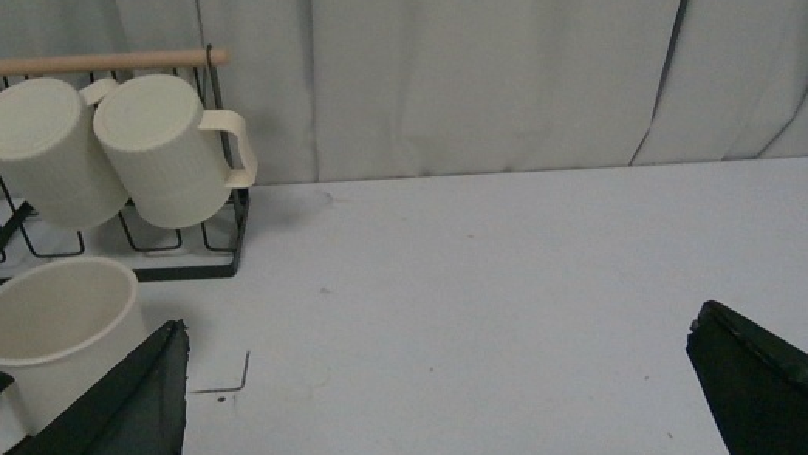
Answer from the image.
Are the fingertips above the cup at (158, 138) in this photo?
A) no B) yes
A)
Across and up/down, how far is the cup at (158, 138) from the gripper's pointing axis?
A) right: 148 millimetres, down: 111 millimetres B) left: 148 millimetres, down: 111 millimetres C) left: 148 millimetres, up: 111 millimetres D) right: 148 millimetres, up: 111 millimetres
B)
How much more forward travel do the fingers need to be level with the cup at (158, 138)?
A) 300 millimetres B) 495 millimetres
A)
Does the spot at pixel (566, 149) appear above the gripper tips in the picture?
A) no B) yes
B)
